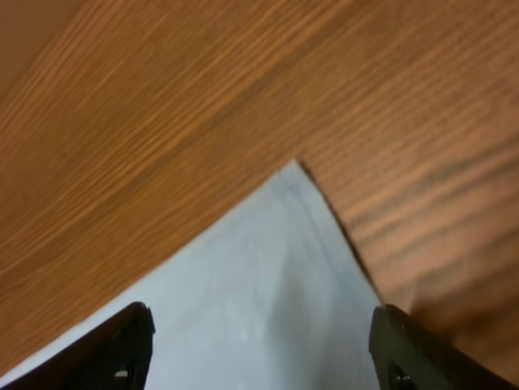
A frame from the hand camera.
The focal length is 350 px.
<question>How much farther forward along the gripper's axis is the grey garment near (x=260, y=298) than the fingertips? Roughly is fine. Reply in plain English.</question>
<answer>Along where the gripper points, the separation between its tips and the grey garment near (x=260, y=298) is 0.05 m.</answer>
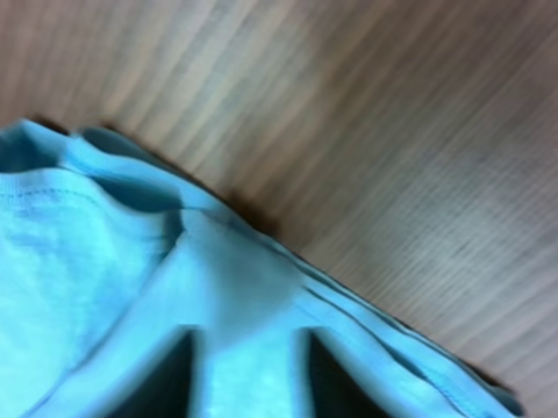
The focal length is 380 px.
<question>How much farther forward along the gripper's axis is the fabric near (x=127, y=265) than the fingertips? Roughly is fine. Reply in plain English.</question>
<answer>Along where the gripper points, the separation between its tips and the fabric near (x=127, y=265) is 0.05 m.</answer>
